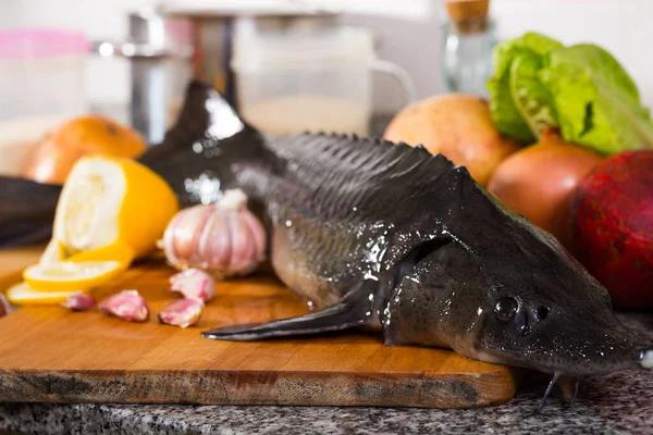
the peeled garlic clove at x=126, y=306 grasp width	0.6 inches
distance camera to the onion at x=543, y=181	32.5 inches
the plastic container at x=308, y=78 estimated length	5.8 inches
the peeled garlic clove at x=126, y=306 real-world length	1.0 inches
